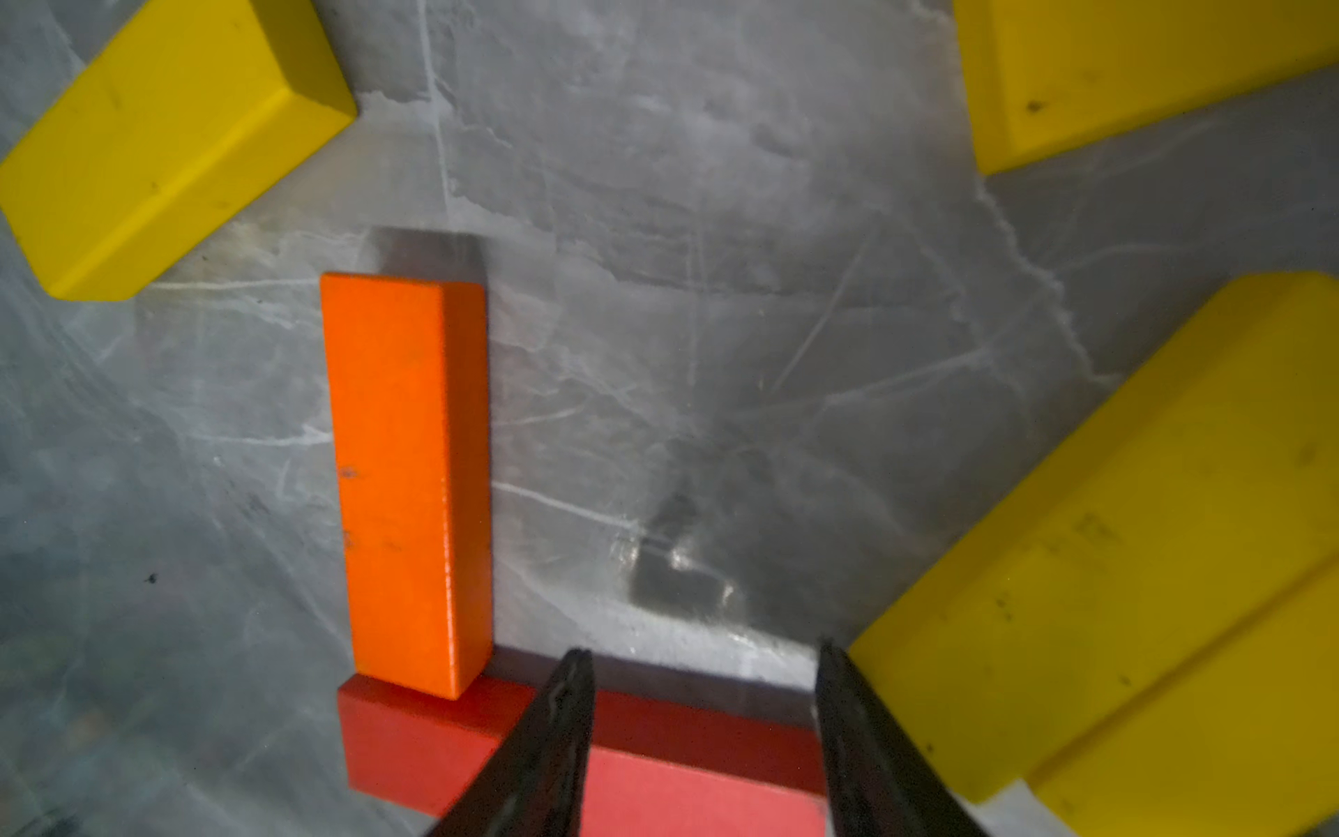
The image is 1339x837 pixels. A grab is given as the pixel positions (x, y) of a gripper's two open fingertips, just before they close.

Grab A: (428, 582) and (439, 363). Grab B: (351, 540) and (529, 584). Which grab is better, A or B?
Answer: B

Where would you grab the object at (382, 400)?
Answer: [[305, 481], [584, 483]]

